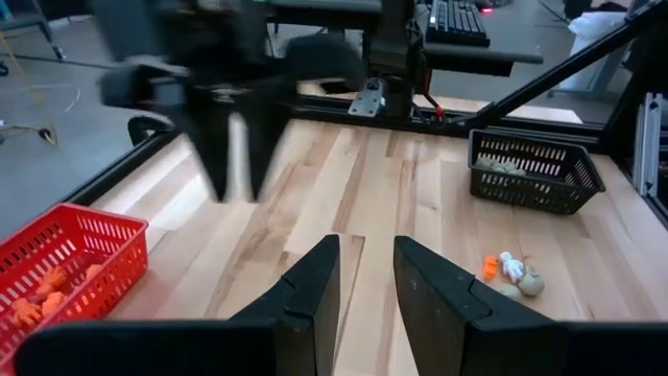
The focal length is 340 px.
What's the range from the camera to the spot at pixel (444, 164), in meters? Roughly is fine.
0.53 meters

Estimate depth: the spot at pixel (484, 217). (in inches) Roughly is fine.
17 inches

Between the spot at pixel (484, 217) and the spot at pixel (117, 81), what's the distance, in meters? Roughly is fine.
0.41 meters

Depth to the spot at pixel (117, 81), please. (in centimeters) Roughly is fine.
23 centimeters

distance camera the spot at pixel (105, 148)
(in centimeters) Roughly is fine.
216 centimeters

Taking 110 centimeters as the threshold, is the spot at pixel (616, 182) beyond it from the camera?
no

